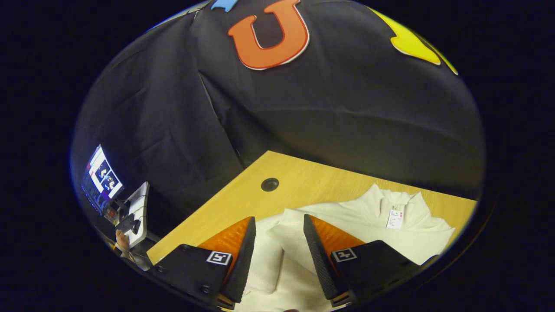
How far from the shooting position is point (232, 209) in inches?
14.01

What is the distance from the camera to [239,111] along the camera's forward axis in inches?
21.74

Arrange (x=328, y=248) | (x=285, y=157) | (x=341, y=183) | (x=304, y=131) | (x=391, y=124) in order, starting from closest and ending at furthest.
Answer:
(x=328, y=248)
(x=391, y=124)
(x=341, y=183)
(x=304, y=131)
(x=285, y=157)

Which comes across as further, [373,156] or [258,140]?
[258,140]

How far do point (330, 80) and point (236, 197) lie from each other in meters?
0.43

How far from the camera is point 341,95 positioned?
9.97 inches

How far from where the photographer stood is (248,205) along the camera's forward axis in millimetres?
360

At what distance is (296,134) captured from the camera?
432mm

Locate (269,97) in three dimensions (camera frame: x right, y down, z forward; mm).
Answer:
(-26, -219, 392)

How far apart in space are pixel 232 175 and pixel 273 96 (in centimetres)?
59.2

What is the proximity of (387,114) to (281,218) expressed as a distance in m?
0.34

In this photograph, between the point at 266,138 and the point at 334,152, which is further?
the point at 266,138

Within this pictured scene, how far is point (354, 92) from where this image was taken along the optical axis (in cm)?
22.9

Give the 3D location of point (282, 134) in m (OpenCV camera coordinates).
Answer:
(0.015, -0.099, 0.477)

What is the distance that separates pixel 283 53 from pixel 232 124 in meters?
0.48

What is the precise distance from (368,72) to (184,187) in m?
1.03

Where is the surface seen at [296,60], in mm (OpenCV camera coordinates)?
(44, -272, 251)

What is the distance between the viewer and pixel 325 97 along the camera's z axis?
284 mm

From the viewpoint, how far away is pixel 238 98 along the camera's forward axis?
1.604 feet

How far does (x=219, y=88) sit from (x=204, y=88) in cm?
10.4

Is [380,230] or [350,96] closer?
[380,230]

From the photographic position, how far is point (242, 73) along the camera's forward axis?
1.259 feet

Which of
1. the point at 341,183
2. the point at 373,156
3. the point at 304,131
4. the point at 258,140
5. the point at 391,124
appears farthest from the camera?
the point at 258,140
